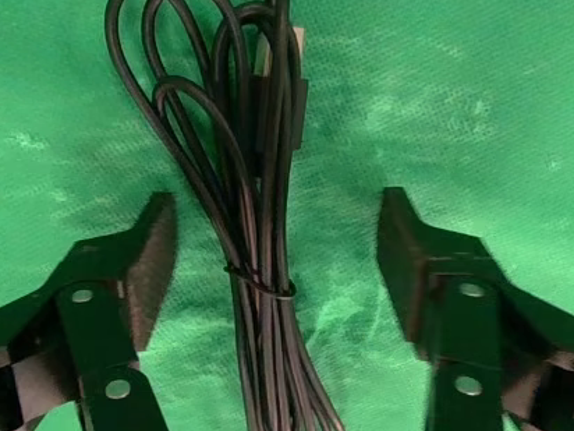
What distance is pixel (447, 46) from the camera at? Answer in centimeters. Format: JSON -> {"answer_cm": 16}
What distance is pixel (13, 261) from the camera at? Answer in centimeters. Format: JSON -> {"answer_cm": 16}
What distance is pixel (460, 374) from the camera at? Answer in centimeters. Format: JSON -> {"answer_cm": 10}
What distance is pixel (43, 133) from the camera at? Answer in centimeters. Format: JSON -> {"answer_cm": 15}
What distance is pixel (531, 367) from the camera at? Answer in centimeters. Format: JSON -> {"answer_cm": 12}
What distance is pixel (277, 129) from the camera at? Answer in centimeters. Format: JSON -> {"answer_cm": 15}
